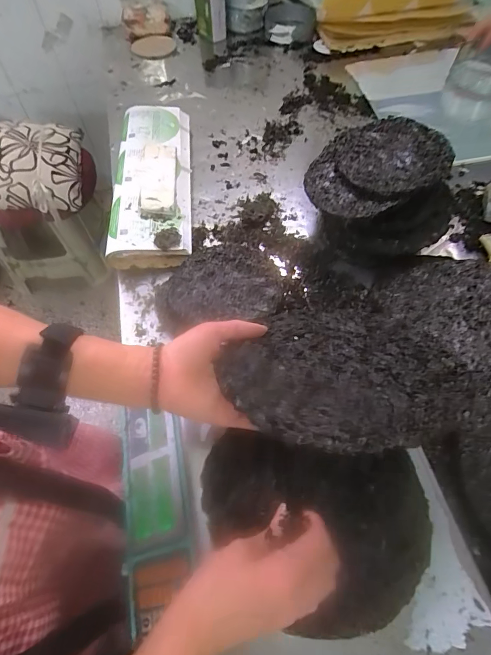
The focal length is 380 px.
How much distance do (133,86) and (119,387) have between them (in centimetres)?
107.7

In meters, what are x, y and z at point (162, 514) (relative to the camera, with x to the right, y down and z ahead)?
(-0.085, 0.192, 0.393)

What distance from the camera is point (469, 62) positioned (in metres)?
0.995

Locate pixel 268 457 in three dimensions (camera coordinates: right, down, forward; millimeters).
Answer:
(22, 123, 361)

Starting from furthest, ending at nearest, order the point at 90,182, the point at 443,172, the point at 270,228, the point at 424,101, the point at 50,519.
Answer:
the point at 90,182 → the point at 424,101 → the point at 270,228 → the point at 443,172 → the point at 50,519

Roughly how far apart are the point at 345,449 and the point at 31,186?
1.191 metres

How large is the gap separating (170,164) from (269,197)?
22.1 cm

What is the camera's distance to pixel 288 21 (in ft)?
3.744

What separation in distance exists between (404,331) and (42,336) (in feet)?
1.036

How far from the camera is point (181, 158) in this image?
2.887 feet

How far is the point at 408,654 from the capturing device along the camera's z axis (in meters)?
0.294

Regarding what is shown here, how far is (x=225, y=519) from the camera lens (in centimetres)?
33.5

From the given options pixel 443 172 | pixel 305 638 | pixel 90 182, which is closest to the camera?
pixel 305 638

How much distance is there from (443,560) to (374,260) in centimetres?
51.8

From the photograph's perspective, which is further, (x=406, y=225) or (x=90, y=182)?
(x=90, y=182)

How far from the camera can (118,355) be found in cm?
31.9

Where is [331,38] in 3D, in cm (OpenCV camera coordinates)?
(25.6, -85.5, 112.8)

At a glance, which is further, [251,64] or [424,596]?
[251,64]

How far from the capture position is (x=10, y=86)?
133.9 centimetres

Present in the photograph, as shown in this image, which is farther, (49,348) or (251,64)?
(251,64)

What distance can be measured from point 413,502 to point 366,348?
14.2 centimetres

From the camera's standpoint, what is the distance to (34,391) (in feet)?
1.017

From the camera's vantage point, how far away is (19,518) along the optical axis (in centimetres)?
31.6
